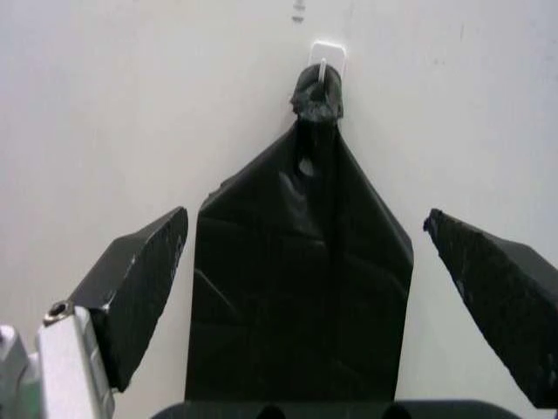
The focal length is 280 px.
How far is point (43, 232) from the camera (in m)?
0.54
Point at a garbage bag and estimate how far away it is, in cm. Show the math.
Position in the image: (302, 265)
Endpoints: (197, 228), (410, 243)
Apparent size = √((410 - 197)² + (243 - 228)²) = 214 px
Physical size ≈ 28.7 cm
Distance from the camera = focal length · physical size / apparent size = 280 · 28.7 / 214 = 37.6 cm
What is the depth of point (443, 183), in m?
0.37
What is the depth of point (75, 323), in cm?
6.4
